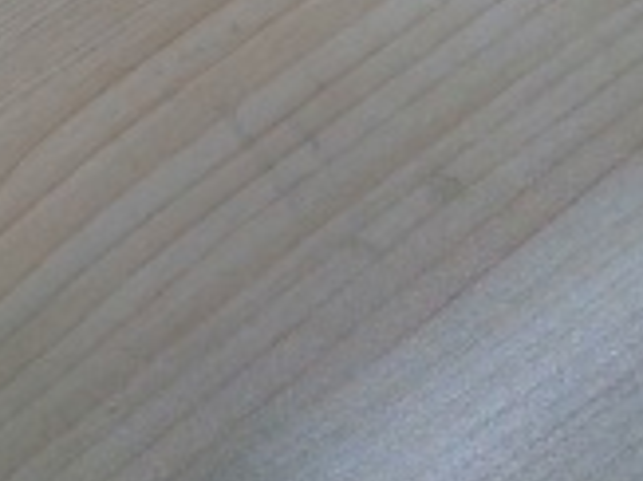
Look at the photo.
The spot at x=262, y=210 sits 0.15 metres from the camera.
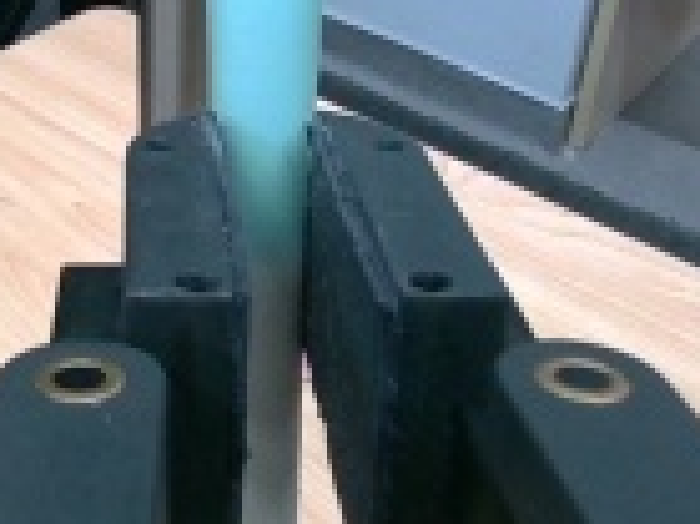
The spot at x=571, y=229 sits 0.63 metres from the camera.
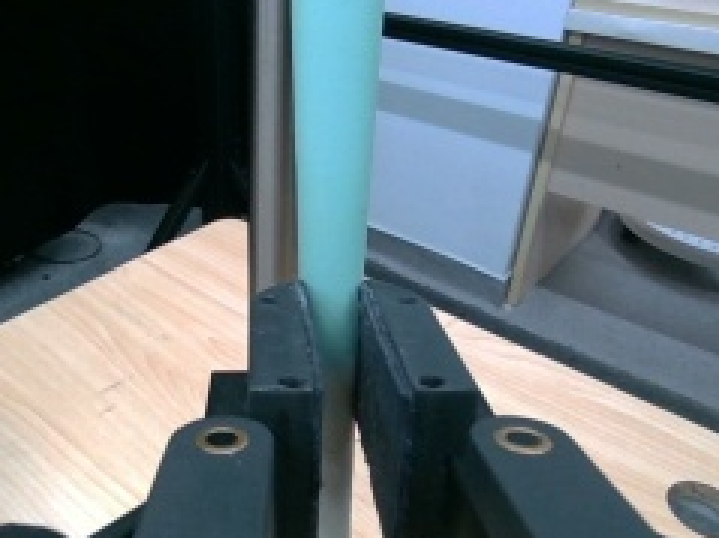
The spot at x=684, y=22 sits 1.25 metres from the camera.
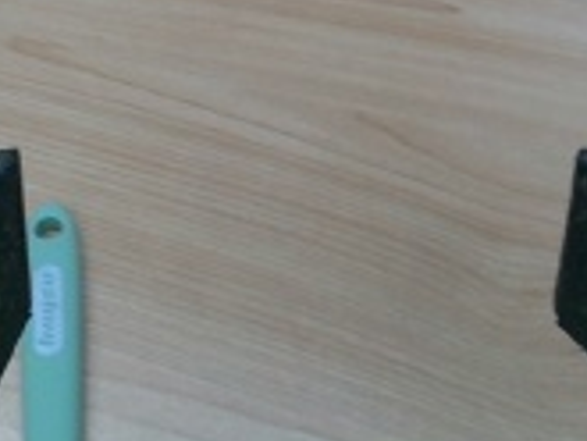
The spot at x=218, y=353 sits 0.20 metres from the camera.
